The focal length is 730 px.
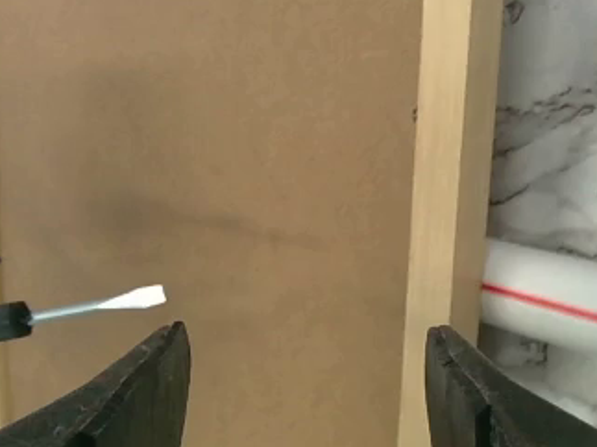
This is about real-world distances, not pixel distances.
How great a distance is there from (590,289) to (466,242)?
0.113 ft

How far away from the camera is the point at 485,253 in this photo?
0.208m

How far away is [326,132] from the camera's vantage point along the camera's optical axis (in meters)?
0.233

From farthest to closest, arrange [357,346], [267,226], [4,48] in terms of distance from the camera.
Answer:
[4,48] > [267,226] > [357,346]

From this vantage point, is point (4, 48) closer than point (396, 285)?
No

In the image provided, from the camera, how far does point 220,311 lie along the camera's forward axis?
28.2 cm

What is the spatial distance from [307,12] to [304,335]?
0.107 meters

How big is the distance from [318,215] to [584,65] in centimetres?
9.3

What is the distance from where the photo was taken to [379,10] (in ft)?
0.704

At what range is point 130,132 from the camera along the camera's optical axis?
0.317 meters

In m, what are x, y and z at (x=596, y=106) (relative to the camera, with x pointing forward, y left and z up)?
(0.206, -0.086, 0.034)

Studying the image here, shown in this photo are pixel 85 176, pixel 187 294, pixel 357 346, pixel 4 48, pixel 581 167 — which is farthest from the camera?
pixel 4 48

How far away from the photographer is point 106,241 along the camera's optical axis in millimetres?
342

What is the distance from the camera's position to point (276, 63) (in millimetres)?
247

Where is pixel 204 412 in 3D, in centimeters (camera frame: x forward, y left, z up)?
(29.9, 3.9, -7.8)

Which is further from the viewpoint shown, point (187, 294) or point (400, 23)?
point (187, 294)

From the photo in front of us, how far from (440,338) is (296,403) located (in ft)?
0.443

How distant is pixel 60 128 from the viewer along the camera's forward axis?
361mm

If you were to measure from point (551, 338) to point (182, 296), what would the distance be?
158 millimetres

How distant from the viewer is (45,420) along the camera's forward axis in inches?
3.82

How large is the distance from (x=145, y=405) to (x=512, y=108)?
16.1 cm

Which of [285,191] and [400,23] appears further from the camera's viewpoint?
[285,191]

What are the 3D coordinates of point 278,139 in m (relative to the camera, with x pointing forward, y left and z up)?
(0.249, 0.007, 0.029)
